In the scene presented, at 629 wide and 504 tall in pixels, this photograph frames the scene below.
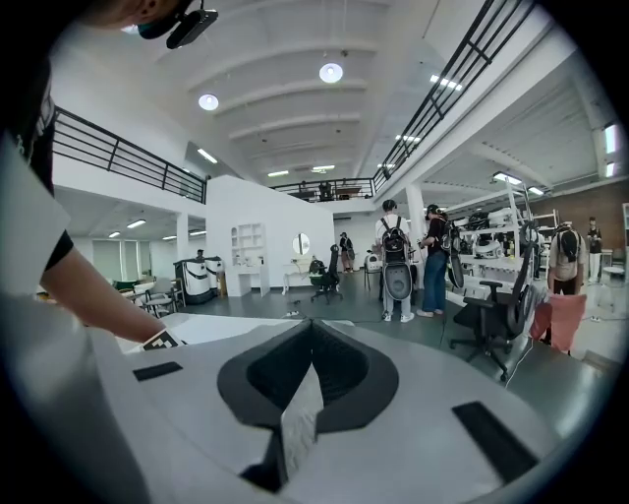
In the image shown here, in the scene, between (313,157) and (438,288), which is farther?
(313,157)

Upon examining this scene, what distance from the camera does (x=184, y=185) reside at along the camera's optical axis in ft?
10.70

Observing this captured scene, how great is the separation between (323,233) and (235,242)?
233.5 cm

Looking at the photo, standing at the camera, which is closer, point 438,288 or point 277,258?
point 438,288

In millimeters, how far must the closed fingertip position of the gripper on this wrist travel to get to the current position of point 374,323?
2083

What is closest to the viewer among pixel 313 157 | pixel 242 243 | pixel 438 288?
pixel 438 288

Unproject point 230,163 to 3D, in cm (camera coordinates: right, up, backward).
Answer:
(-335.4, 333.2, -495.6)

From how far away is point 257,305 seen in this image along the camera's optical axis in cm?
266.3

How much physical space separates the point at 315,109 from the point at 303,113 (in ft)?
1.53

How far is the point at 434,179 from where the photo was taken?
2839 mm

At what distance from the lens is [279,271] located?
3686mm

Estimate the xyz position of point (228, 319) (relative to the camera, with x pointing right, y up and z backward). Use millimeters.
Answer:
(-454, -374, -670)

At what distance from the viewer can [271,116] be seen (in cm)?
407.0

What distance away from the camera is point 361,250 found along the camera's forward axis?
561.5 centimetres

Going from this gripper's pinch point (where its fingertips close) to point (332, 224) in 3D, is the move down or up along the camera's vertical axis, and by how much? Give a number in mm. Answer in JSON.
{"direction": "up", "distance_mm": 639}

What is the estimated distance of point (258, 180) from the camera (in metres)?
7.18

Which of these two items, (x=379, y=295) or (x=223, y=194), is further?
(x=223, y=194)

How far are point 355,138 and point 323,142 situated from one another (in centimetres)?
136.3

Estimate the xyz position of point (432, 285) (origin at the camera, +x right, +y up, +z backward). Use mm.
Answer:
(1536, -495, -1610)

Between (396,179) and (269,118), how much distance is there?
471.6 cm

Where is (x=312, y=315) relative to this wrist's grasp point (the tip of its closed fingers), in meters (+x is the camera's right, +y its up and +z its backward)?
(-0.043, -1.009, -2.111)

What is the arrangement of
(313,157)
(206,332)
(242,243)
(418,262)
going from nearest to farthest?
(206,332) → (418,262) → (242,243) → (313,157)

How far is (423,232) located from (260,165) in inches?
291.85

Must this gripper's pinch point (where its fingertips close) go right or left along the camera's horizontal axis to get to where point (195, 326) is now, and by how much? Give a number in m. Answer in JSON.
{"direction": "left", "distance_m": 0.598}

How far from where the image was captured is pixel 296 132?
4906 mm

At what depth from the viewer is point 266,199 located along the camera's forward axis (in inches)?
144.36

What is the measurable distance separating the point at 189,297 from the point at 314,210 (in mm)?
3537
